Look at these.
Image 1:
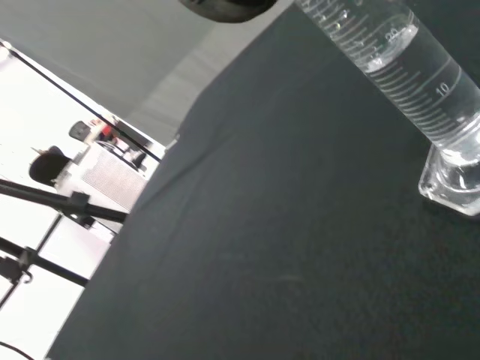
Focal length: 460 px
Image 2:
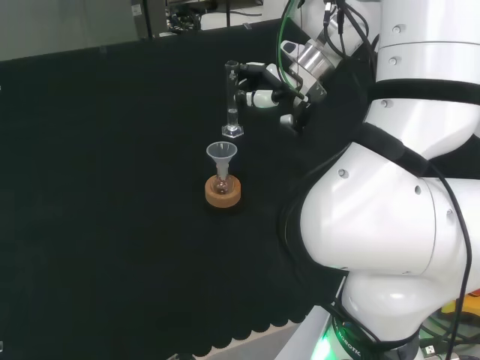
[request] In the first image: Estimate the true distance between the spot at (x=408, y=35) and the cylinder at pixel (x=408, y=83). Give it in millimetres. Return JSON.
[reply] {"answer_mm": 17}
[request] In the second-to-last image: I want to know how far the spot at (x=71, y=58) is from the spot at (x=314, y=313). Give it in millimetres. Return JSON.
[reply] {"answer_mm": 1164}
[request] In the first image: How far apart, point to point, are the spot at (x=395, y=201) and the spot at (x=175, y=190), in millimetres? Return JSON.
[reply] {"answer_mm": 409}
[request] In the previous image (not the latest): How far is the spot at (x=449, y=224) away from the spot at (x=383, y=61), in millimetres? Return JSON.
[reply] {"answer_mm": 73}
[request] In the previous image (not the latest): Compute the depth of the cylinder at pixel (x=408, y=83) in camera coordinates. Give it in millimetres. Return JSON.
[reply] {"answer_mm": 167}
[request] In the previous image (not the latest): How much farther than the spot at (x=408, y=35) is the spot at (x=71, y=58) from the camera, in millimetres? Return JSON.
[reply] {"answer_mm": 1048}
